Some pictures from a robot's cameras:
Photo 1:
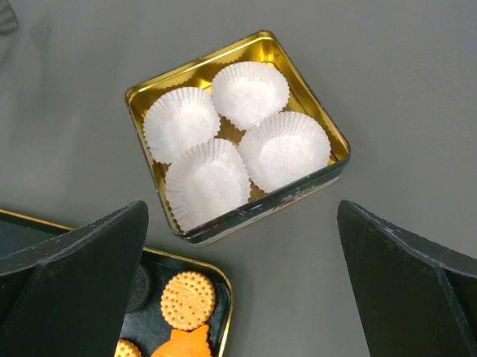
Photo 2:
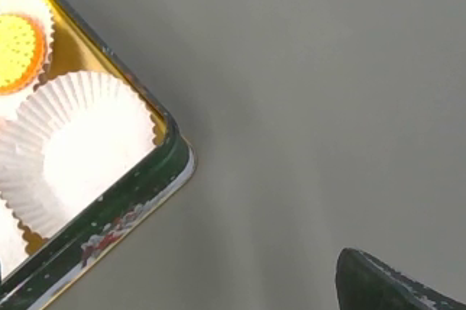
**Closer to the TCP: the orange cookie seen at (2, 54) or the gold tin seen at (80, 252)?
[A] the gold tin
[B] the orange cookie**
[A] the gold tin

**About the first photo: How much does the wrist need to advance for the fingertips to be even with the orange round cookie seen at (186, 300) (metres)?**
0.007m

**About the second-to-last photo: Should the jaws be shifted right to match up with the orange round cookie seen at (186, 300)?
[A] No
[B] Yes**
[A] No

